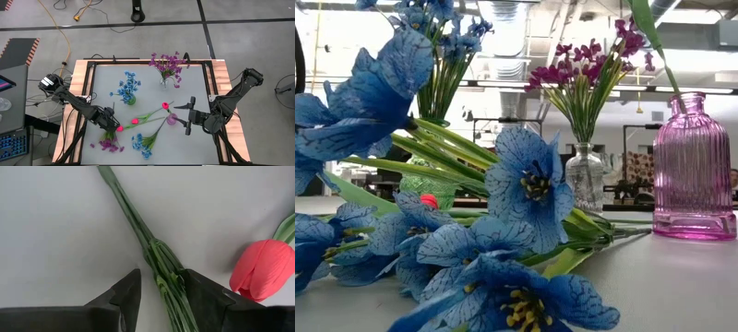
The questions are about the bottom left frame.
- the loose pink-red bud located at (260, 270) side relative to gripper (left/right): right
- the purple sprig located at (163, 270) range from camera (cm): 10.4
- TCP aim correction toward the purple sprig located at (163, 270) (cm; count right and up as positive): (+0.0, +0.7)
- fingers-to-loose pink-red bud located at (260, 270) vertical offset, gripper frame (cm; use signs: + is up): +0.8
